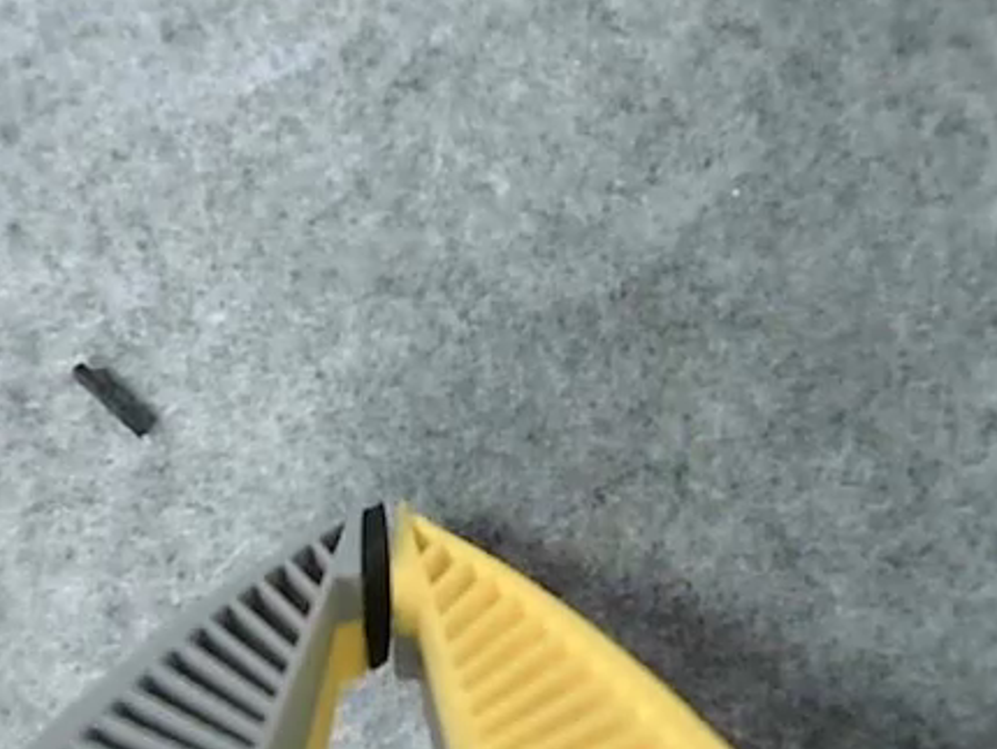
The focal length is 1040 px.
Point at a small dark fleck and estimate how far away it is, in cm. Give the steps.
Pixel: (114, 400)
Edge pixels: (82, 361), (151, 430)
Size in the image = sqrt((151 - 82)^2 + (430 - 361)^2) = 98 px
Real size ≈ 1.4 cm
Distance = focal length * real size / size in the image = 1040 * 1.4 / 98 = 14.9 cm
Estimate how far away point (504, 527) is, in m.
0.134
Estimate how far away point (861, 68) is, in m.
0.130
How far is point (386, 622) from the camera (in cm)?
12.4
